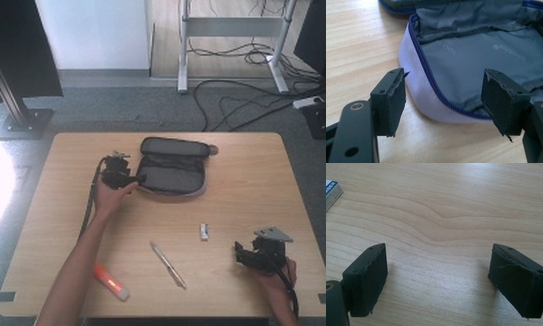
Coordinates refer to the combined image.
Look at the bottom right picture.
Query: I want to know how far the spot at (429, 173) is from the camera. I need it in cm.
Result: Roughly 15.8 centimetres from the viewpoint.
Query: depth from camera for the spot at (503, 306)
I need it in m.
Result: That's 0.097 metres.
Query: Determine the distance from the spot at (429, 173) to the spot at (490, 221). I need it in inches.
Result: They're about 3.3 inches apart.
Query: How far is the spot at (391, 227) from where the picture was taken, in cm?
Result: About 12.2 centimetres from the camera.
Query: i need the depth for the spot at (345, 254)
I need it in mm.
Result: It's about 109 millimetres away.
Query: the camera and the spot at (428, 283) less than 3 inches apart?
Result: no
